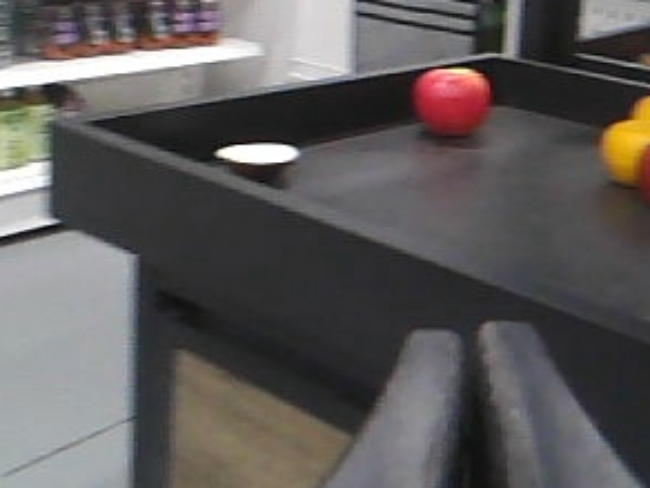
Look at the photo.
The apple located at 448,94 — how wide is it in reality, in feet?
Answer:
about 0.3 feet
